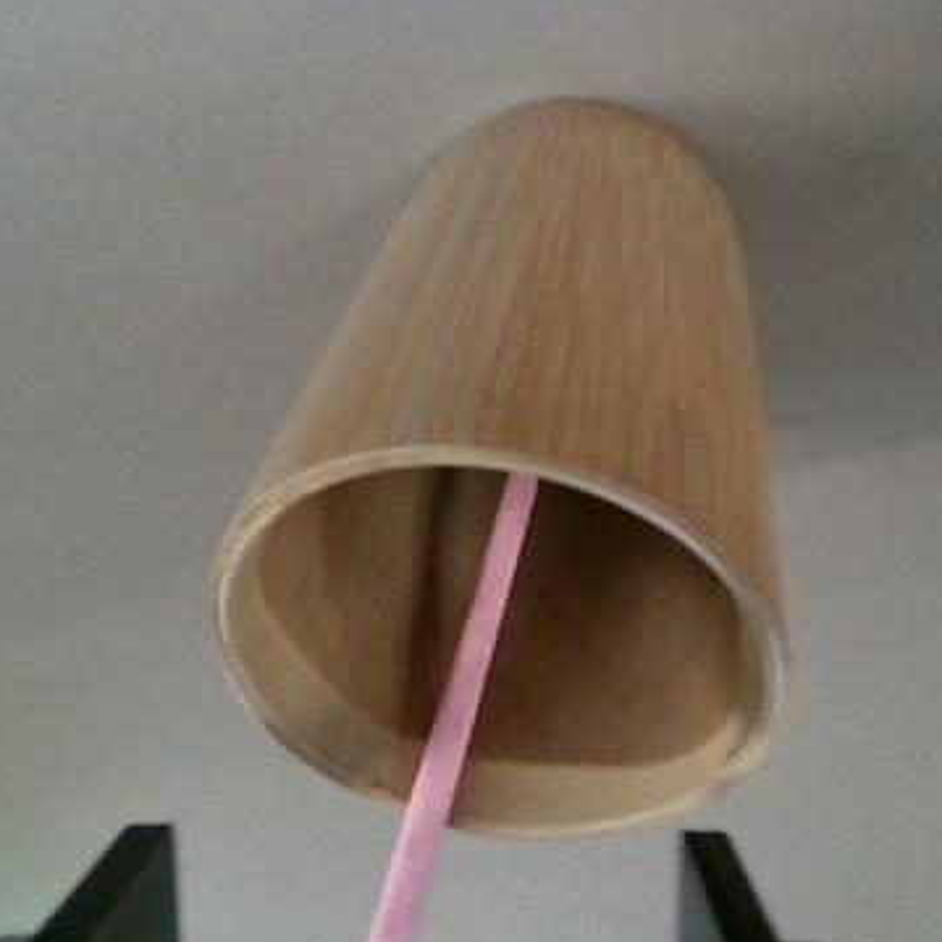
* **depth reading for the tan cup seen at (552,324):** 0.141 meters
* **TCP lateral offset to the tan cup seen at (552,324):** right by 0.018 meters
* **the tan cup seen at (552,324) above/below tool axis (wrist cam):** up by 0.086 meters
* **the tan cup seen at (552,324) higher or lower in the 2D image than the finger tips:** higher
